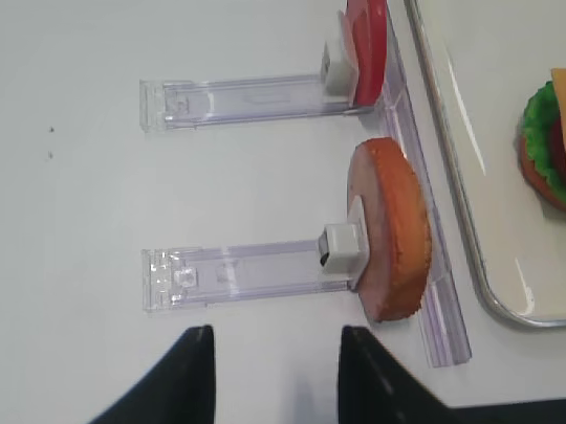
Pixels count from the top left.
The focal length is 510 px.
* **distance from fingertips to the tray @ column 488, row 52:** 341 mm
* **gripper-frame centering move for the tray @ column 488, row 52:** 159 mm to the right / 52 mm up
